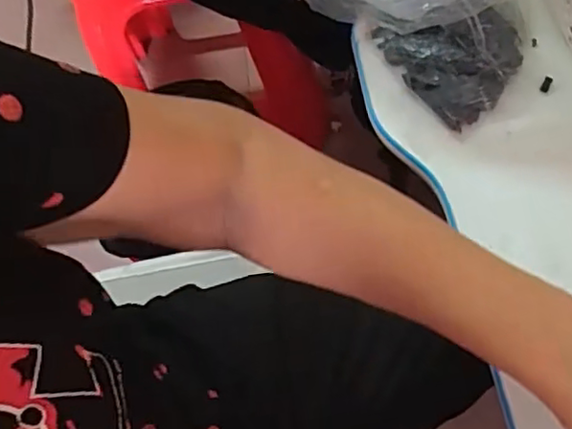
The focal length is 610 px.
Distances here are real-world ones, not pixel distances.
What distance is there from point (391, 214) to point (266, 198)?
0.068 m

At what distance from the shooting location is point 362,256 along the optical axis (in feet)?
1.090

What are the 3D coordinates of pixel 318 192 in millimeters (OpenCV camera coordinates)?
(19, -12, 328)

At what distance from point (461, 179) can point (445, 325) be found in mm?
178

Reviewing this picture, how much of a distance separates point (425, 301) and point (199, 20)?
1258mm

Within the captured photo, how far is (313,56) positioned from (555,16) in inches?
17.89

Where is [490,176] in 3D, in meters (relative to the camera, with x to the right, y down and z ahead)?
(0.165, -0.030, 0.470)

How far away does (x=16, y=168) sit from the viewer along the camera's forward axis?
0.361m

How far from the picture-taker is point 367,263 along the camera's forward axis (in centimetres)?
33.3

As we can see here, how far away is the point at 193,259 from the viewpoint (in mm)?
735

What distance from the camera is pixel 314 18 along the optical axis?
865mm

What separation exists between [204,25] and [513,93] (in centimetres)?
109.0

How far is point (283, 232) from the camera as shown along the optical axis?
0.339m

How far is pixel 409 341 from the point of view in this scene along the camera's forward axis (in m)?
0.540

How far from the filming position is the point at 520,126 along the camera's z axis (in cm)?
48.2

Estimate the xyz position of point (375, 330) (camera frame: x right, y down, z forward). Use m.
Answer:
(0.080, 0.101, 0.538)

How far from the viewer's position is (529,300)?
322 mm

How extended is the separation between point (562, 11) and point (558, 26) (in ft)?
0.044
